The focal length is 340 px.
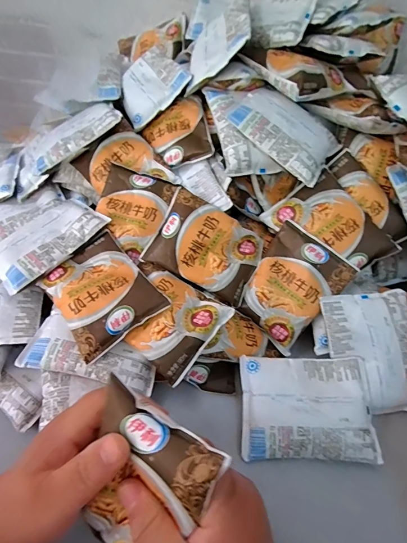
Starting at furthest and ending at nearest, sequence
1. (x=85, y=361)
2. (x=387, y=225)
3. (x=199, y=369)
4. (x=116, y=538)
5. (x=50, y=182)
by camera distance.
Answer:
(x=50, y=182)
(x=387, y=225)
(x=199, y=369)
(x=85, y=361)
(x=116, y=538)

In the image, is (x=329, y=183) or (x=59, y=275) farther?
(x=329, y=183)

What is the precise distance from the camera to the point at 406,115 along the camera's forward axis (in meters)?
0.380

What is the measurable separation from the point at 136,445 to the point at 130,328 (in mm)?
144

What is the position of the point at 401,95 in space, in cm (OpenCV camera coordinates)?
(22.6, -20.0, 38.4)

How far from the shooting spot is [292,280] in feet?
1.259

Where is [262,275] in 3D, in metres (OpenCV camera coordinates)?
(0.068, 0.004, 0.390)

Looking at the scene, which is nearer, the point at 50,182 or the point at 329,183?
the point at 329,183

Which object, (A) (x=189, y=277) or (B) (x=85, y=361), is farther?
(A) (x=189, y=277)

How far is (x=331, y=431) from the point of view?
0.316 m

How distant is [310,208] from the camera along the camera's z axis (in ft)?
1.311

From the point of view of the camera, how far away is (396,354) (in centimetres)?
34.9

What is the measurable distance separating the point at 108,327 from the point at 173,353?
68 millimetres

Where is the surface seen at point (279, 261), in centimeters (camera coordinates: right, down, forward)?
(8.8, -1.1, 39.1)

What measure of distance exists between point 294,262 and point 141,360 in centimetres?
20.0

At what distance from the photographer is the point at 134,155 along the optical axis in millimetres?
425

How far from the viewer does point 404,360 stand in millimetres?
349

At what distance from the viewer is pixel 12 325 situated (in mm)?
344

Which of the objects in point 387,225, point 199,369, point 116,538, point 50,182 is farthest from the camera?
point 50,182

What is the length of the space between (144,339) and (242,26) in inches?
14.70

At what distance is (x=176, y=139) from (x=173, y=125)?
2.1cm

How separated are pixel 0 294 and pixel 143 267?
6.09 inches

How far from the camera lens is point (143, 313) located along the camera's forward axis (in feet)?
1.101
